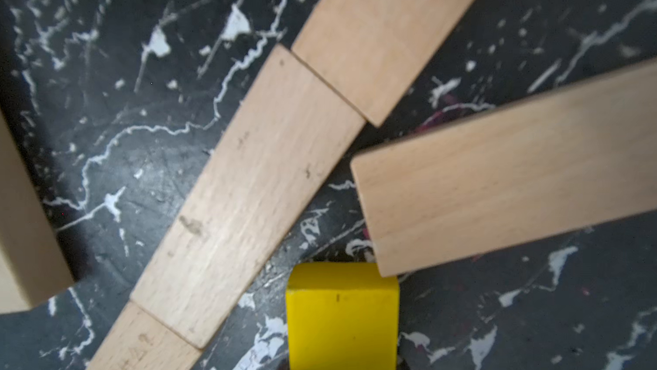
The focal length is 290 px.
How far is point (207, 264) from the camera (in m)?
0.077
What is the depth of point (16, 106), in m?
0.084
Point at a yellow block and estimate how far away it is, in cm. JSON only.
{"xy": [343, 300], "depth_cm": 7.4}
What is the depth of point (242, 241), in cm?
7.5
